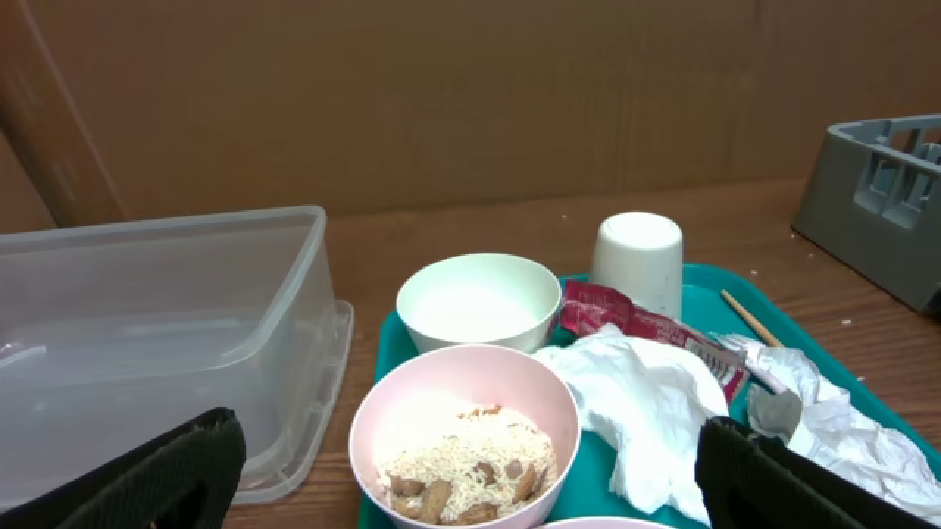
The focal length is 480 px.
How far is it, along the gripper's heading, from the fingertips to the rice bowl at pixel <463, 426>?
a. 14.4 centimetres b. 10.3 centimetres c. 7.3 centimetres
a.
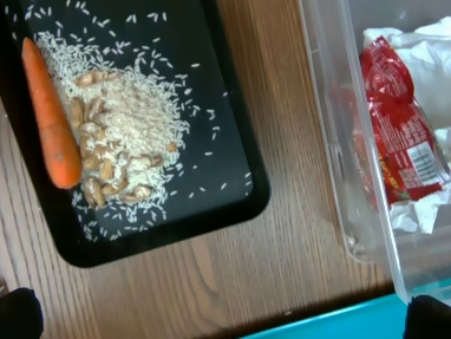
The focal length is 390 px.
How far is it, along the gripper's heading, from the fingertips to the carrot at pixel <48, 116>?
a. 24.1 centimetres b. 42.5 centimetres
a.
